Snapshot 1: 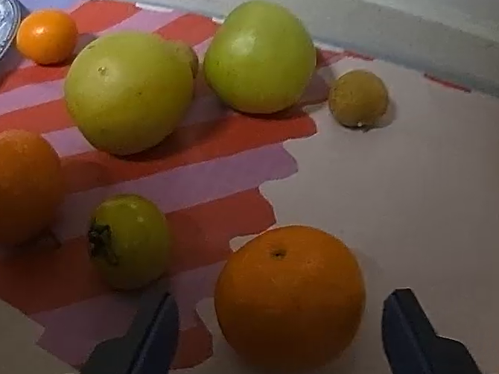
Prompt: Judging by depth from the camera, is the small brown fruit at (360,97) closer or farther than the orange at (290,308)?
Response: farther

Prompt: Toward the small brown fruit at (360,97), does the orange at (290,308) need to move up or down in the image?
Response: up

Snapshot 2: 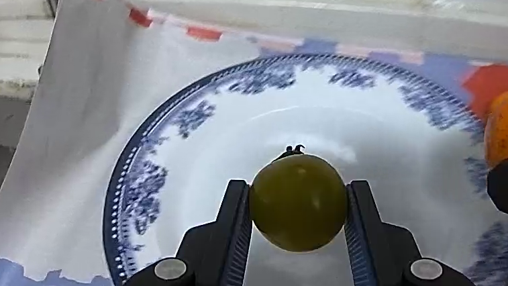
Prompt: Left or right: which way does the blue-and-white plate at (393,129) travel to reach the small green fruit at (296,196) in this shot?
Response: left

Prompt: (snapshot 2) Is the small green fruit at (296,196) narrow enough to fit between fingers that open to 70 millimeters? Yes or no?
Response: yes

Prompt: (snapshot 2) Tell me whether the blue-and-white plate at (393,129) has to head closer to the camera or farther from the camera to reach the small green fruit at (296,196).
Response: closer

